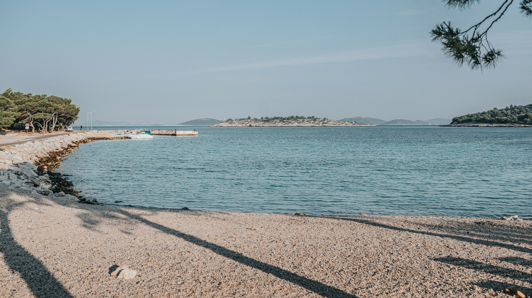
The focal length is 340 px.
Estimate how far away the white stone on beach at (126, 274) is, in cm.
597.3
